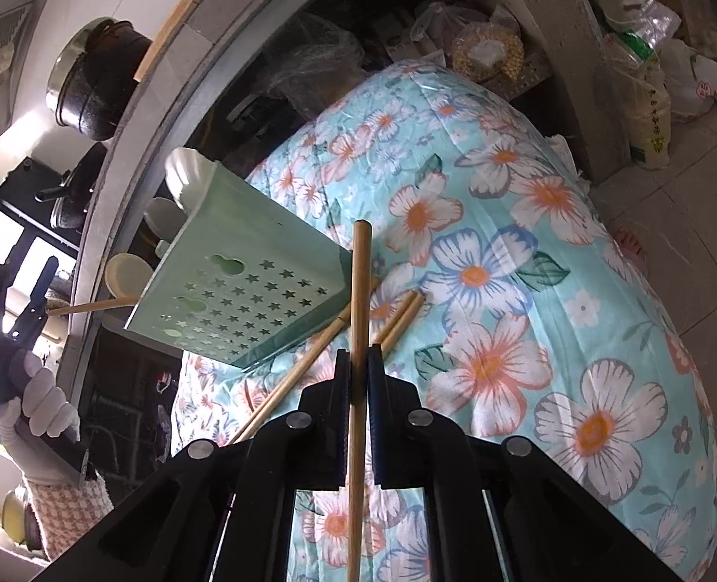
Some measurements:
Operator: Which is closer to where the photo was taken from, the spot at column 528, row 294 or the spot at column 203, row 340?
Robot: the spot at column 528, row 294
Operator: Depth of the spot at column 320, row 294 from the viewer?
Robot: 9.4 in
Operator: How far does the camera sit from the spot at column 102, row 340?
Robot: 44.9 in
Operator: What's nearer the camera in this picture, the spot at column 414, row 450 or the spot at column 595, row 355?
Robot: the spot at column 414, row 450
